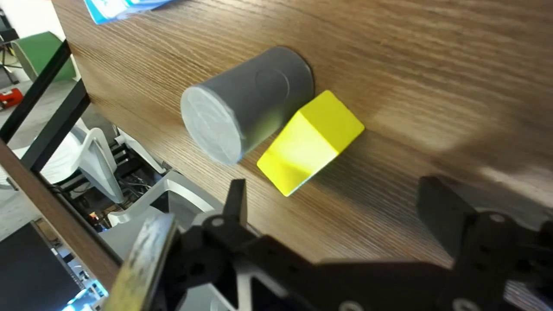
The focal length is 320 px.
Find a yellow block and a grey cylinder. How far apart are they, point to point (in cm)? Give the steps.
Yellow block: pixel (309, 142), depth ≈ 16.0 cm
Grey cylinder: pixel (263, 95), depth ≈ 15.1 cm
Difference across the image ≈ 3.2 cm
Depth difference = 16.0 - 15.1 = 0.9 cm
Straight-line distance = √(difference across the image² + depth difference²) = √(3.2² + 0.9²) = 3.3 cm
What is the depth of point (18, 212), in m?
1.66
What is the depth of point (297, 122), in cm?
15.9
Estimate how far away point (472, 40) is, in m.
0.12
